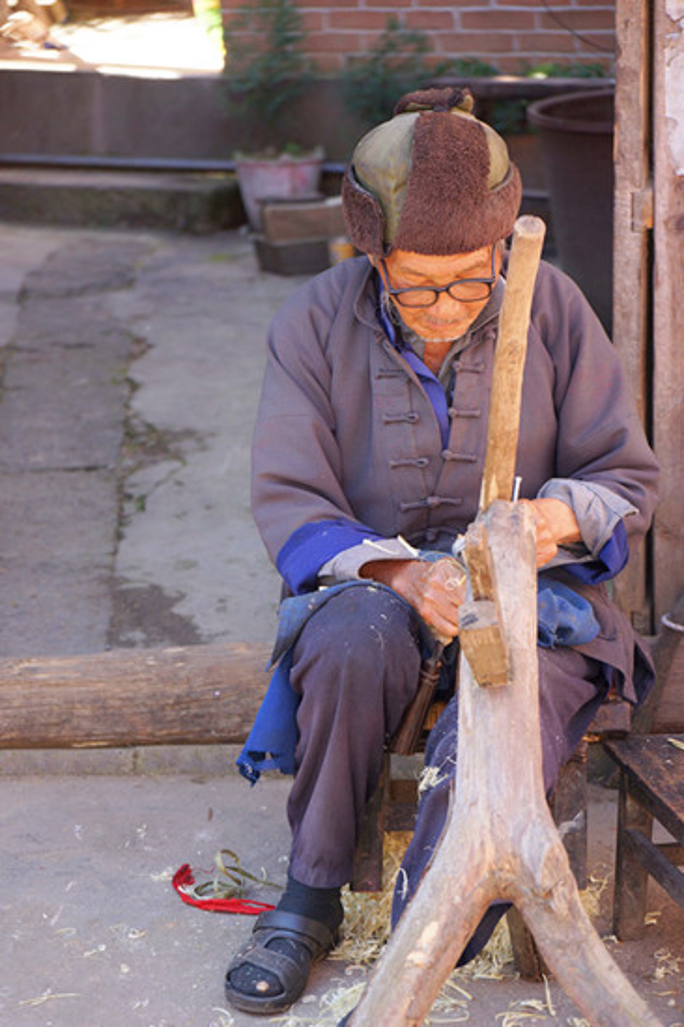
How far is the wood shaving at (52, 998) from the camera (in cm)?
382.9
